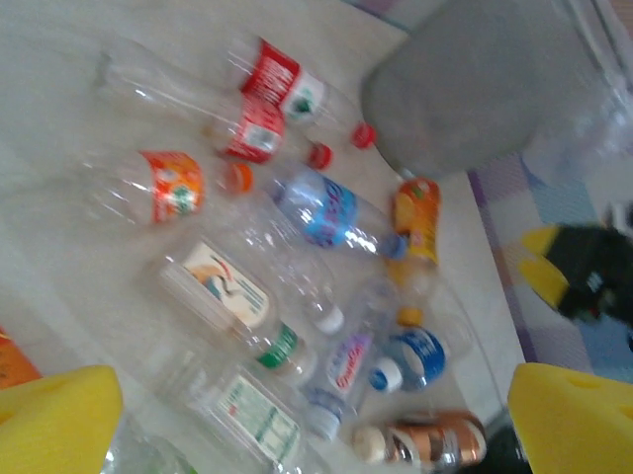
Taking 100cm as the threshold, is the spot at (456, 136) beyond it from the camera?
A) Yes
B) No
B
how about the spot at (247, 365), is it farther than 80cm from the camera
A) Yes
B) No
B
I'd like the distance from the camera to the spot at (575, 55).
A) 58.0cm
B) 37.4cm
B
whether the spot at (538, 223) is farther from the viewer than the spot at (340, 117)
A) No
B) Yes
B
